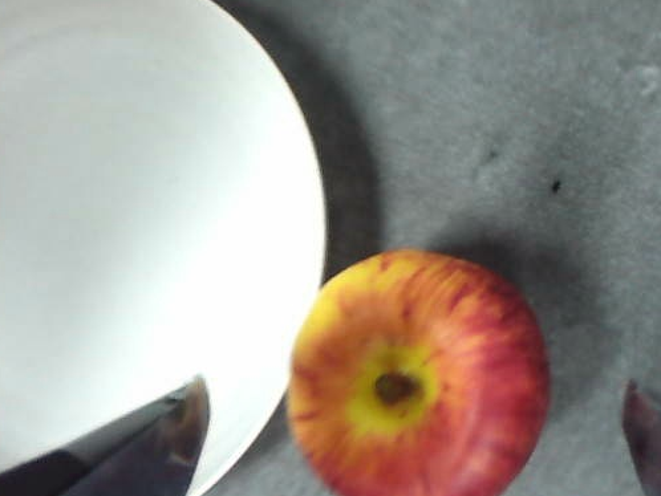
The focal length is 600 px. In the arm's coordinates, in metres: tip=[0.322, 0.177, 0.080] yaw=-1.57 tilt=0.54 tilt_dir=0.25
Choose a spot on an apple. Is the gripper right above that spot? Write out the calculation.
Apple: pixel (418, 389)
Spot straight below the gripper: (423, 394)
Gap right in the image ≈ -0.001 m
Gap up in the image ≈ 0.001 m
Image right, in the arm's axes = (cos(yaw), sin(yaw)) = (cos(-1.57), sin(-1.57)) = (0.001, -1.000)
Image up, in the arm's axes = (-sin(yaw), cos(yaw)) = (1.000, 0.001)
Move = gap right × image right + gap up × image up = -0.001 × (0.001, -1.000) + 0.001 × (1.000, 0.001) = (0.001, 0.001) m
Goal = tip + move = (0.322, 0.177) + (0.001, 0.001) = (0.323, 0.178) m
Length of the move = √(0.001² + 0.001²) = 0.001 m
Lined up (within 0.02 m)? 0.001 < 0.02, so yes
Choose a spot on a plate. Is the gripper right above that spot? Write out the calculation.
Plate: pixel (157, 222)
Spot straight below the gripper: (423, 394)
Gap right in the image ≈ -0.110 m
Gap up in the image ≈ 0.060 m
Image right, in the arm's axes = (cos(yaw), sin(yaw)) = (cos(-1.57), sin(-1.57)) = (0.001, -1.000)
Image up, in the arm's axes = (-sin(yaw), cos(yaw)) = (1.000, 0.001)
Move = gap right × image right + gap up × image up = -0.110 × (0.001, -1.000) + 0.060 × (1.000, 0.001) = (0.060, 0.110) m
Goal = tip + move = (0.322, 0.177) + (0.060, 0.110) = (0.382, 0.287) m
Length of the move = √(0.060² + 0.110²) = 0.125 m
Lined up (within 0.02 m)? 0.125 ≥ 0.02, so no
